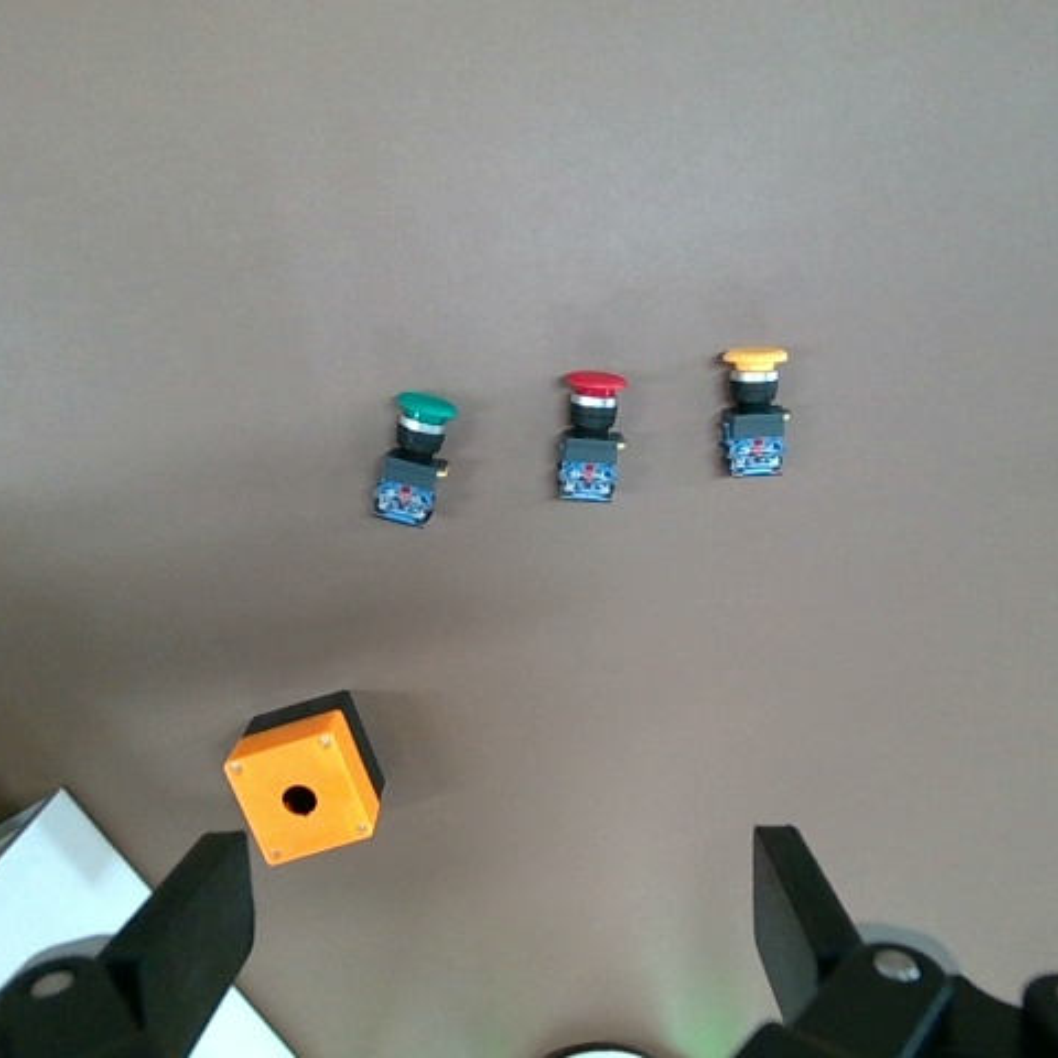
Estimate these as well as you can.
6.8 centimetres of clearance, enough for the orange box? True or false?
=> False.
Next, the distance between the green-capped button near x=419, y=452 and the orange box near x=305, y=779. A rough figure will do.
=> 21 centimetres.
Camera distance of the orange box? A rough figure will do.
=> 53 centimetres.
Where along the depth axis is the green-capped button, counting from the camera? A rough figure will do.
=> 52 centimetres.
